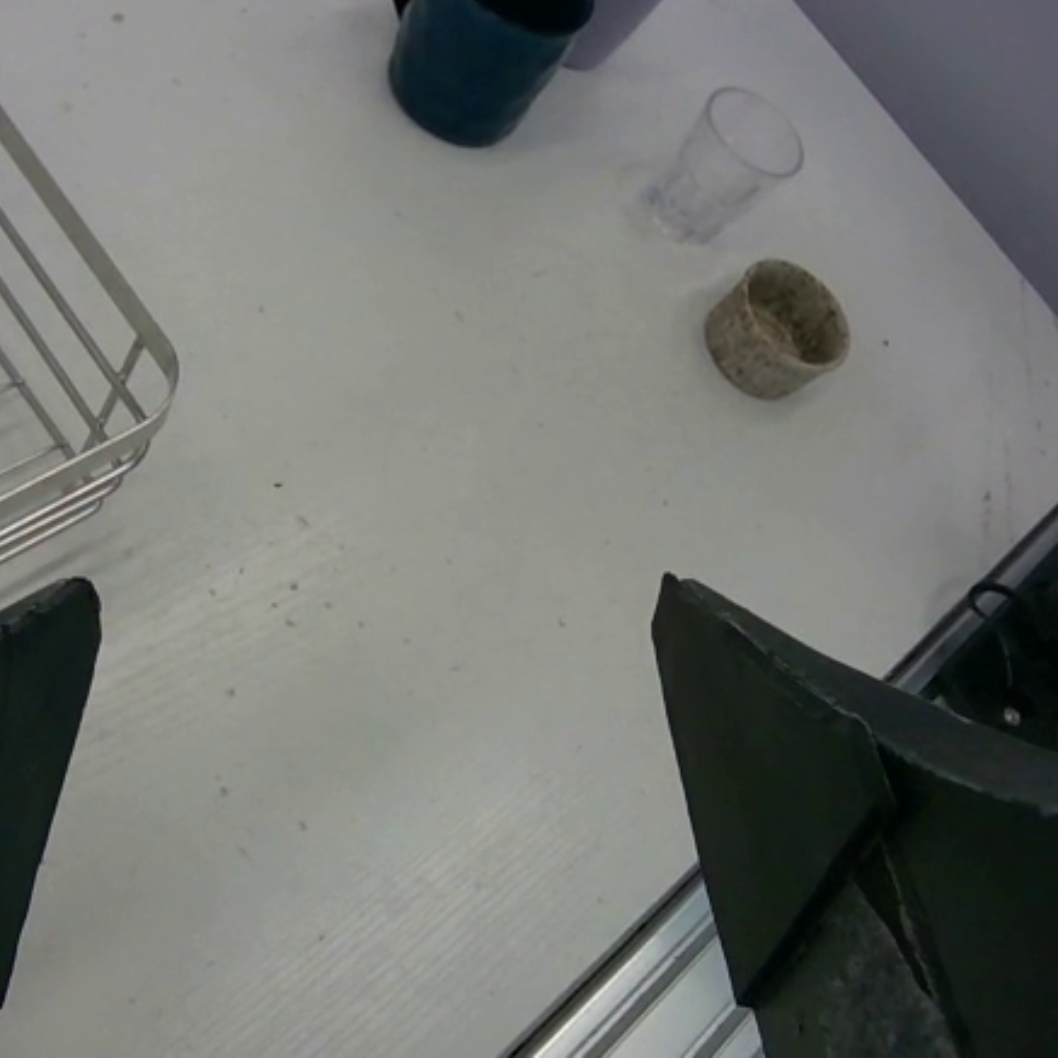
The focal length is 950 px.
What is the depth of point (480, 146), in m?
0.535
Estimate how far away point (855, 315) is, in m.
0.597
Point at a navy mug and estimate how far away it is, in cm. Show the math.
Pixel: (492, 59)
Edges: (400, 21), (587, 21)
Size in pixels = 587 - 400 = 187 px
True size ≈ 9.8 cm
Depth = focal length · true size / size in pixels = 950 · 9.8 / 187 = 49.8 cm
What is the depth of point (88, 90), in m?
0.451
